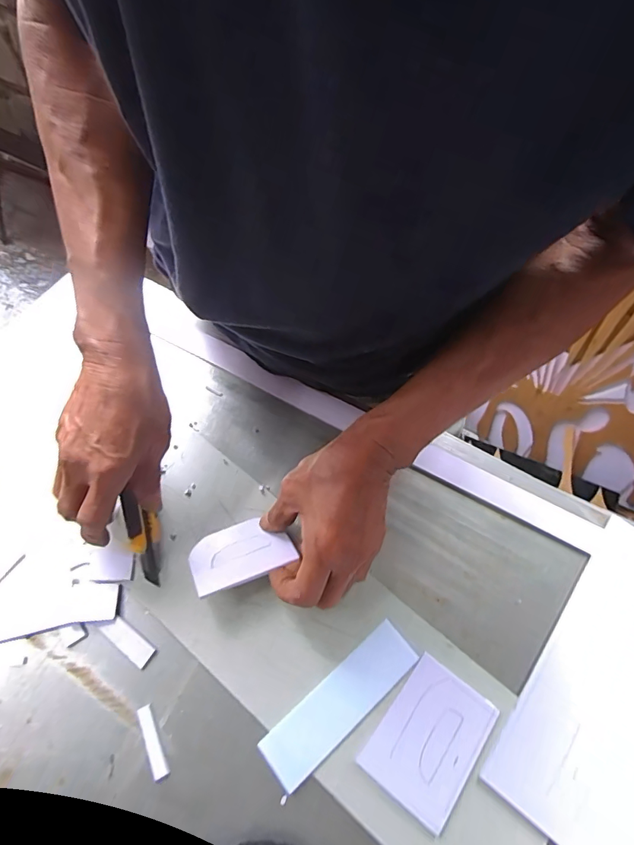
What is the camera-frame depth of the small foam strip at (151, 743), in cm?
33.1
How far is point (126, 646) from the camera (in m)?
0.357
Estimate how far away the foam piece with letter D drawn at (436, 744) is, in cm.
33.2
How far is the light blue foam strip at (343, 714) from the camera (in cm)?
34.2
